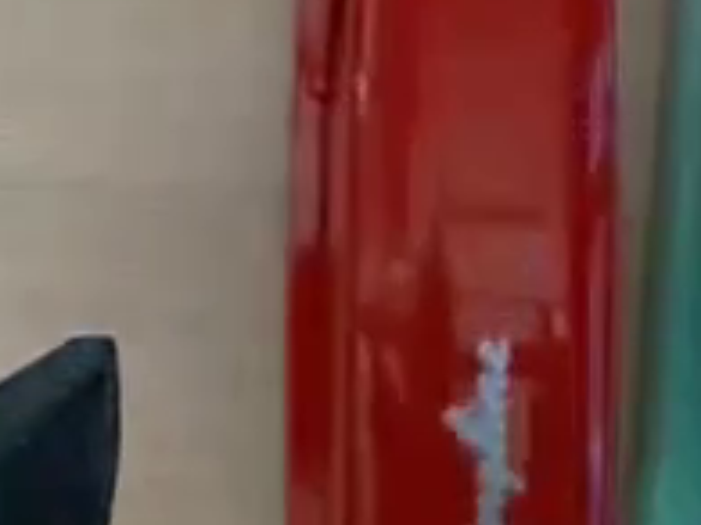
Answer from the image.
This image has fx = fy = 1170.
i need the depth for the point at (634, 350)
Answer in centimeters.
18.2 centimetres

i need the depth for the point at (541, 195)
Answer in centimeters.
13.8 centimetres

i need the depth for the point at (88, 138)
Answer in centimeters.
17.5 centimetres

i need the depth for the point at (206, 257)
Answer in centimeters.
17.6 centimetres

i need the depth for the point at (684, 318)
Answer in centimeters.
17.6 centimetres

